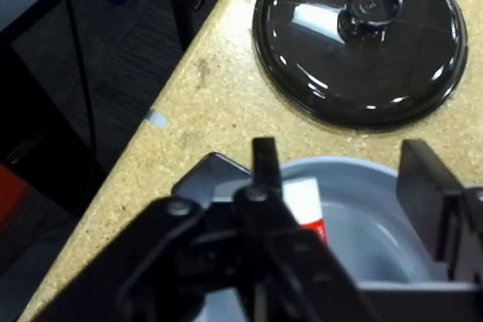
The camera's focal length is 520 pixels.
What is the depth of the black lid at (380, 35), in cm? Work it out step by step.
Actual size ≈ 12.2 cm
Edge pixels: (252, 35), (467, 35)
Size in the image = 467 - 252 = 215 px
Distance = focal length * actual size / size in the image = 520 * 12.2 / 215 = 29.5 cm
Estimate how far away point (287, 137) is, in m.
0.28
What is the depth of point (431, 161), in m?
0.15
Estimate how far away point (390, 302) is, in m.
0.09
